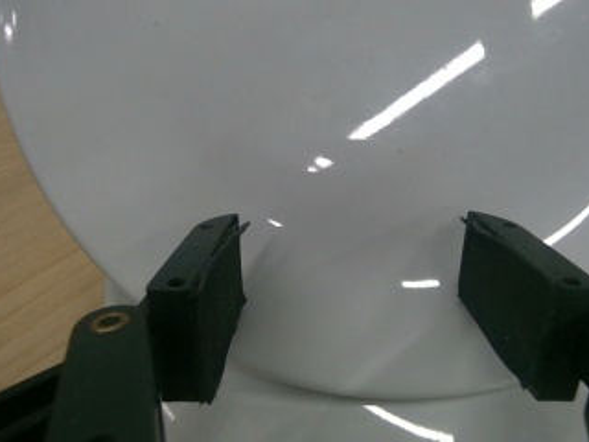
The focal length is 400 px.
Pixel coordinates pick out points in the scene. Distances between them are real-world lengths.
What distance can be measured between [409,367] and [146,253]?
6.7 centimetres

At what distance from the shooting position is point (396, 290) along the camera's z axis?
97mm

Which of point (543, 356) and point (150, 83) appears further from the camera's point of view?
point (150, 83)

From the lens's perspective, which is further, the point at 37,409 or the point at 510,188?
the point at 510,188

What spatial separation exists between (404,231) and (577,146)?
0.187 feet

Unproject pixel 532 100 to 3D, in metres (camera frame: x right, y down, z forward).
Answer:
(0.066, -0.034, 0.108)

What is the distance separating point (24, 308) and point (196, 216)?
0.094m

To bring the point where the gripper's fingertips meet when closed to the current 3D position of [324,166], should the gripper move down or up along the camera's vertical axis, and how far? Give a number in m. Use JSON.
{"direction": "up", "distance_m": 0.021}

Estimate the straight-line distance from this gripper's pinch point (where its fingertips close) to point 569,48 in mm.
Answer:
93

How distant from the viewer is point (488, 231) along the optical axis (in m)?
0.087

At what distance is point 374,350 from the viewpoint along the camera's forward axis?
9.2cm

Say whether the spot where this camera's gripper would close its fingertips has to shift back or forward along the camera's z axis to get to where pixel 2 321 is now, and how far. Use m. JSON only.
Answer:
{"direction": "forward", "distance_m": 0.033}

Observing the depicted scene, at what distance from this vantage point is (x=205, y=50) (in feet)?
0.332

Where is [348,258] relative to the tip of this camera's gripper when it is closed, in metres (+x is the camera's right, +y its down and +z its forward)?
(-0.001, 0.002, -0.014)

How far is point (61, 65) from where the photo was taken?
9.8 cm

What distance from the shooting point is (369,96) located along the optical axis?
0.102m

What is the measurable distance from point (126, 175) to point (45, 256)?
0.091 m

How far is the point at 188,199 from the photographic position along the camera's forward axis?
10.1 centimetres

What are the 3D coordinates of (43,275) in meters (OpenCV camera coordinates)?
(-0.097, 0.021, 0.157)

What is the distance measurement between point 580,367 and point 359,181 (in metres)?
0.059

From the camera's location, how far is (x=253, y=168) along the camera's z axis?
0.338ft

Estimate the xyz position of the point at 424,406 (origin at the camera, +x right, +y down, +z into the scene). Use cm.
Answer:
(3.0, 4.3, 9.0)

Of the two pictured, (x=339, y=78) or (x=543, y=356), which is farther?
(x=339, y=78)

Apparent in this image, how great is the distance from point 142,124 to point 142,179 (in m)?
0.014

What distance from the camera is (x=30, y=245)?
0.553ft
